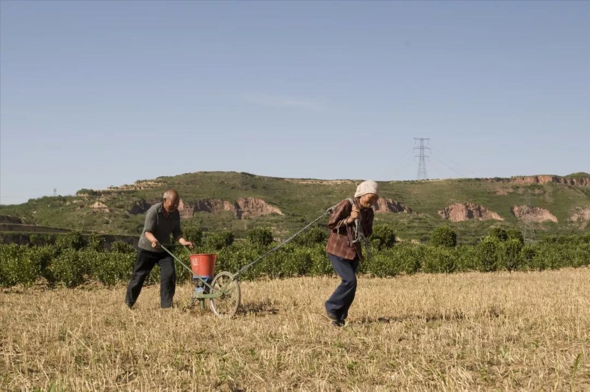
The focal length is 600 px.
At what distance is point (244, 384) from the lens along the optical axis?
5172 mm

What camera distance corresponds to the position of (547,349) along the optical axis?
6234mm

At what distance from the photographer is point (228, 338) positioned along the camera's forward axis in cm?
696

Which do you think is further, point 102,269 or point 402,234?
point 402,234

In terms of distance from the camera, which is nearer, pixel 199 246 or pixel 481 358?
pixel 481 358

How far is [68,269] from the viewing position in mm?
15961

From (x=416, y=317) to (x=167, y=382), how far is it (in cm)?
447

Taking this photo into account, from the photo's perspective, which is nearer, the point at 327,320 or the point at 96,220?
the point at 327,320

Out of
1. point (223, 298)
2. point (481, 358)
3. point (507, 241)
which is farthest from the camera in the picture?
point (507, 241)

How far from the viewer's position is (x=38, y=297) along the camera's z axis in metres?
12.6

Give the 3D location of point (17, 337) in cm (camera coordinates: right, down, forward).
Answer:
(-328, 167, 711)

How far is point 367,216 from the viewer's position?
25.6 feet

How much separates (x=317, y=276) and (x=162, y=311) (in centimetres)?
908

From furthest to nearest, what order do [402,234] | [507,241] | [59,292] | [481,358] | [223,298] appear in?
[402,234], [507,241], [59,292], [223,298], [481,358]

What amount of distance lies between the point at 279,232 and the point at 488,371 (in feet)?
235

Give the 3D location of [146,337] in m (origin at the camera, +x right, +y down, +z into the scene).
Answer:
(-1.67, 1.59, 6.78)

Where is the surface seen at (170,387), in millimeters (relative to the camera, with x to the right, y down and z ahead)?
(-1040, 1593, 5012)

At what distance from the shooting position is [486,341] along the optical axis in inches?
260

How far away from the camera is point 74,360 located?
588 centimetres

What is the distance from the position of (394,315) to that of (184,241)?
334 cm

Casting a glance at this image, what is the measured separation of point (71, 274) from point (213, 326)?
9602 millimetres

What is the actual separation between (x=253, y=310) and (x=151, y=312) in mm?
1644

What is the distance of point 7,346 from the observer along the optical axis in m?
6.55
